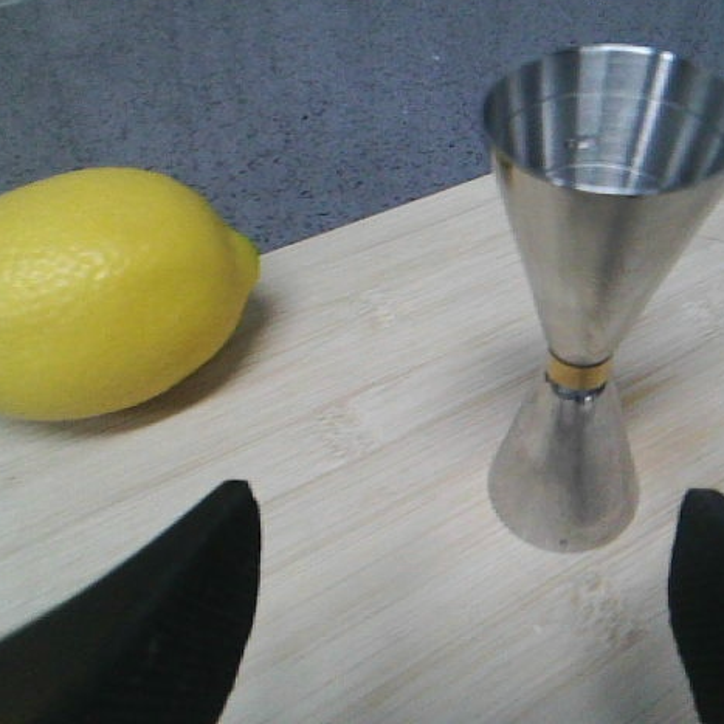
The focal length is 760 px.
Looking from the camera, on which side of the lemon would you fail to find the jigger, left or right? Answer: left
Is the lemon less or more of a hazard to an arm working on the left side of the view than to one on the right? Answer: more
To drag a selection box from the center of the jigger to the center of the lemon in top-origin pixel coordinates, would the y displacement be negative or positive? Answer: positive
If a crop mistakenly cut the jigger out of the photo, which half was removed, left or right? Answer: right
Ranked by vertical place in the image, with rank 1 nearest the top edge, which of the jigger or the lemon has the lower-numbered rank? Answer: the jigger
